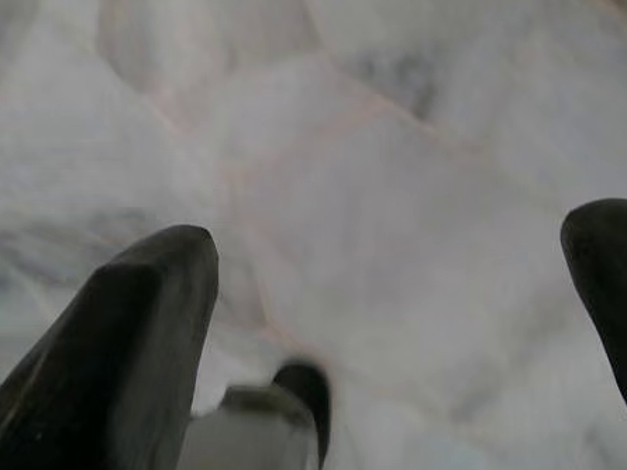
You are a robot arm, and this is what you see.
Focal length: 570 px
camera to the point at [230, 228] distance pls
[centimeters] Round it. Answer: approximately 67 centimeters
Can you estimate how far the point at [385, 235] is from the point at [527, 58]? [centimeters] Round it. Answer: approximately 25 centimeters
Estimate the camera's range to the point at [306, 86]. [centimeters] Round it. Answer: approximately 65 centimeters
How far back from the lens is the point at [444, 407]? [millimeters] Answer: approximately 656 millimeters
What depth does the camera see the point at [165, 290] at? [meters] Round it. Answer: approximately 0.07 meters
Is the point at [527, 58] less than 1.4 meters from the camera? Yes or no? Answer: yes
